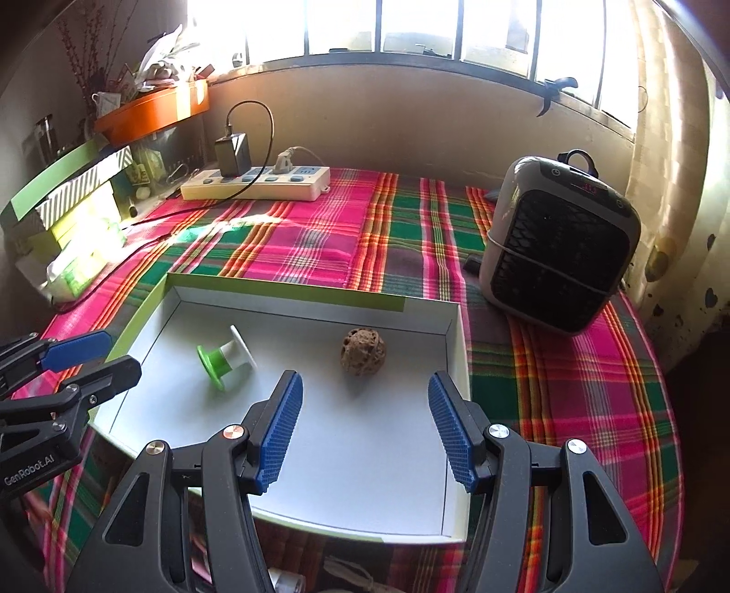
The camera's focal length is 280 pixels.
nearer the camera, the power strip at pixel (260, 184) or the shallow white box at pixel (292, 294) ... shallow white box
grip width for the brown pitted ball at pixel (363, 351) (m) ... 0.028
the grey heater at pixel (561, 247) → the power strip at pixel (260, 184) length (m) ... 0.364
